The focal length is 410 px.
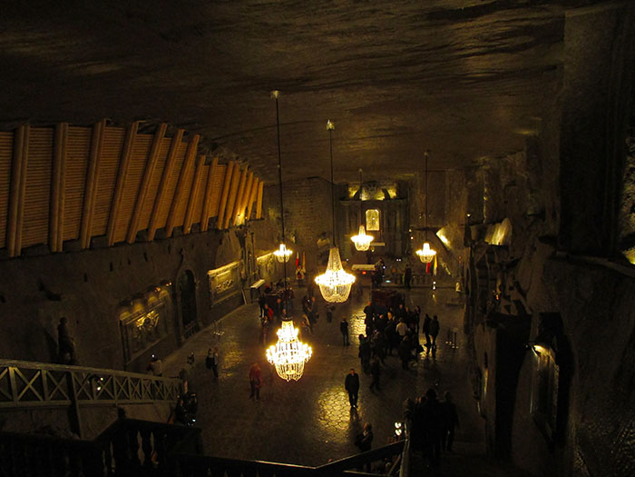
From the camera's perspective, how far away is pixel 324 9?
384 cm

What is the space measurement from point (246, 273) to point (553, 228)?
13056 mm

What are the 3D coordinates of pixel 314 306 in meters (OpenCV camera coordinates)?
(-0.12, 2.40, 14.48)

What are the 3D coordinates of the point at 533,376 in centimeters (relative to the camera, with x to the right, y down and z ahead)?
(238, 152, 453)

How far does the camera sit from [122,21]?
3756mm

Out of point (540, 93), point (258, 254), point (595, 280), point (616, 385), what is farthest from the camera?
point (258, 254)

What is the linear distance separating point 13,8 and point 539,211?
6.79 metres

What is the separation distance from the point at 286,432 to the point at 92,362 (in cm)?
463

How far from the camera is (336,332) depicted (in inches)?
515

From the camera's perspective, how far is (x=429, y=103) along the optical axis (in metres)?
7.63

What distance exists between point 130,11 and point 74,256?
6678 millimetres

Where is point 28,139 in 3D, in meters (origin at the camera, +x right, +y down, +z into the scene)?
(-4.48, -1.53, 6.39)

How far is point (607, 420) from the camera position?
2984 mm

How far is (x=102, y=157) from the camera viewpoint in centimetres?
789

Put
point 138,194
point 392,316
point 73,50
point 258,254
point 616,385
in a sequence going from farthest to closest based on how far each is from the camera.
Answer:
point 258,254 > point 392,316 > point 138,194 > point 73,50 > point 616,385

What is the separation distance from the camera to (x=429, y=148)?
40.7 feet

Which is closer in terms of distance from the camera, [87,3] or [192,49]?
[87,3]

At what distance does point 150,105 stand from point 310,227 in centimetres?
1311

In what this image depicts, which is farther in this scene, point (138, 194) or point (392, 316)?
point (392, 316)

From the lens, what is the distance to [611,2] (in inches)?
145

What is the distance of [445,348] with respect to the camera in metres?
11.4

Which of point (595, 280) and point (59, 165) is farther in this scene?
point (59, 165)

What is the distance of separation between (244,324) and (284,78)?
10.0 m
